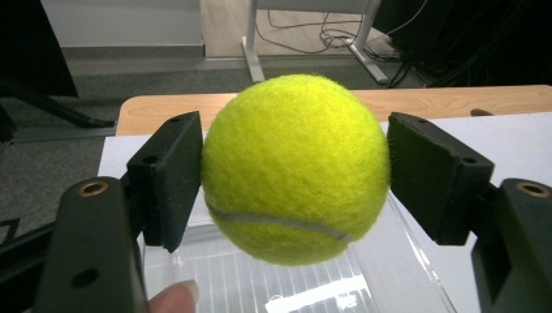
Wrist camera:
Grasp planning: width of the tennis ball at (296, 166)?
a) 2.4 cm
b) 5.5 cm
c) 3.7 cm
b
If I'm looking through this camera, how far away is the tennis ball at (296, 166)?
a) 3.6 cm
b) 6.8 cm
b
